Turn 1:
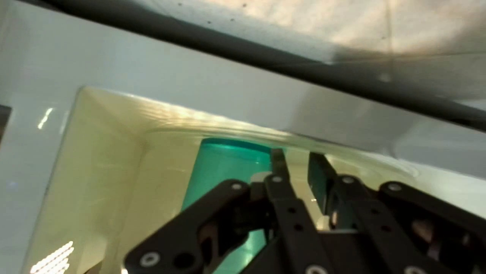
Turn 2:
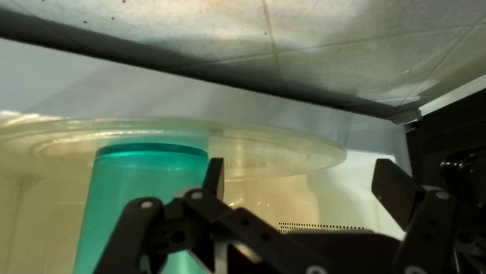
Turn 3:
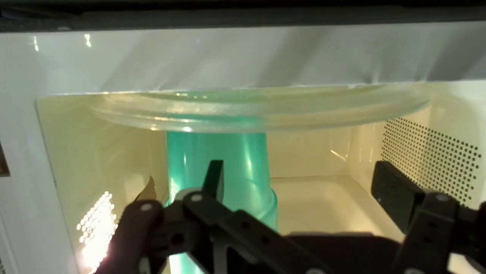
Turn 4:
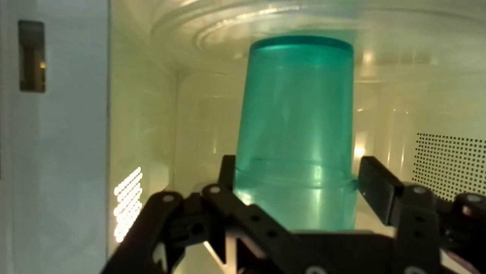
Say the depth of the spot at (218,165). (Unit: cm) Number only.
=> 38.4
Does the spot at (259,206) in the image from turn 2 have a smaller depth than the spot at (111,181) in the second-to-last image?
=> No
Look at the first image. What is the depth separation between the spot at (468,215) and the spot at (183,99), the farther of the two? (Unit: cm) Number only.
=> 4.0
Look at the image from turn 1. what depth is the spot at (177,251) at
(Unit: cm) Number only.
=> 8.5
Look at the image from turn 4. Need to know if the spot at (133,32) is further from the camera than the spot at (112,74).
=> Yes
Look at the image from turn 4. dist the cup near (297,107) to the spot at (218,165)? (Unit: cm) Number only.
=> 24.5
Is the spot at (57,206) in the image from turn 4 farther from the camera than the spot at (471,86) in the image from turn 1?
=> No
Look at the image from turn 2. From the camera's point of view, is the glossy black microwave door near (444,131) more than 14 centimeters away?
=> Yes
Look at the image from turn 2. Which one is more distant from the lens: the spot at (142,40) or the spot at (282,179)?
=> spot at (282,179)
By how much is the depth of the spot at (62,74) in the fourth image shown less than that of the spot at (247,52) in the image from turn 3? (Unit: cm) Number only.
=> 3.4
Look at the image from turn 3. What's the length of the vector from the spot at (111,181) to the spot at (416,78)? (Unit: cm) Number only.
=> 23.7
